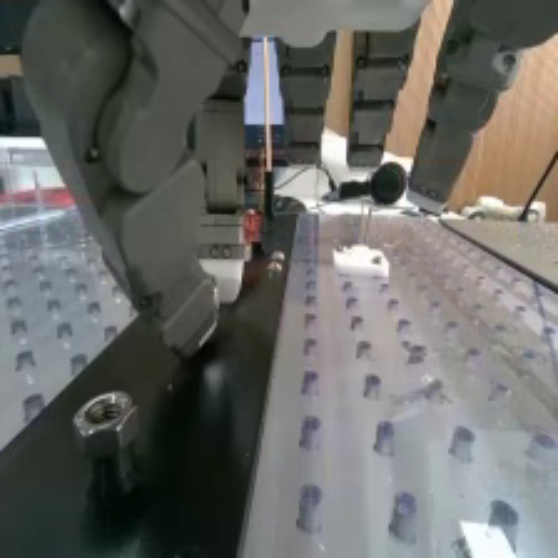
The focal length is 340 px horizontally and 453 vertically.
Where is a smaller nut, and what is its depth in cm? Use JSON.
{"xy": [108, 422], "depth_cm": 7.9}
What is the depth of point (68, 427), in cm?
10.2
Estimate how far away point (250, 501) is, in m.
0.087
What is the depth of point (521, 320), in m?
0.187
